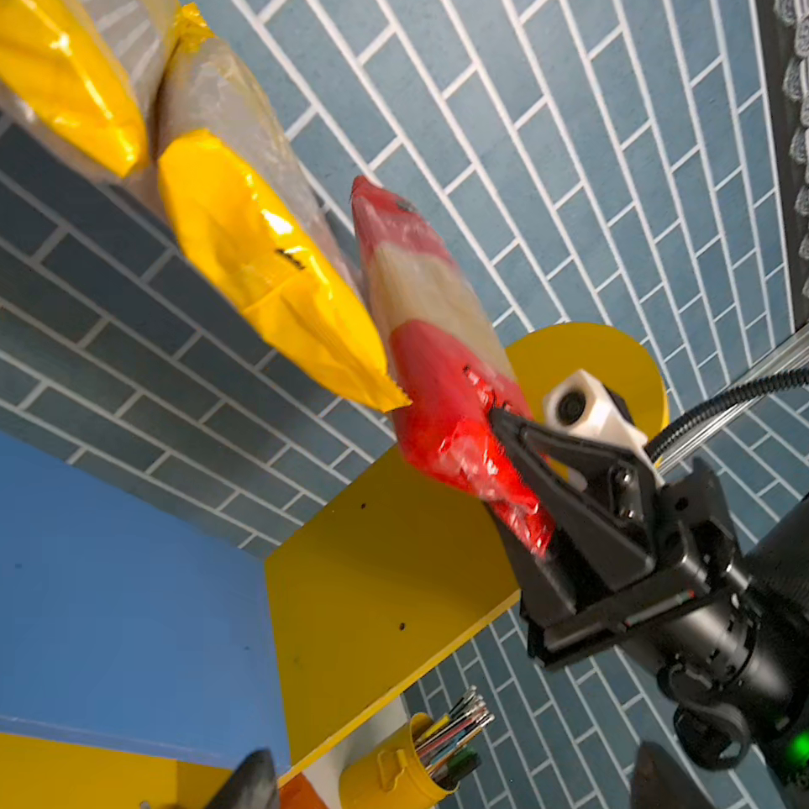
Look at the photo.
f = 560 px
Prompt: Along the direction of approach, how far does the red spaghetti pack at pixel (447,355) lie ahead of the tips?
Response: 14.8 cm

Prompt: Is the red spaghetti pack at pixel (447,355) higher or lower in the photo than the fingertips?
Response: higher

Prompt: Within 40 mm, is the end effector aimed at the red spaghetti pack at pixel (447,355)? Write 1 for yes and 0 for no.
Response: 1

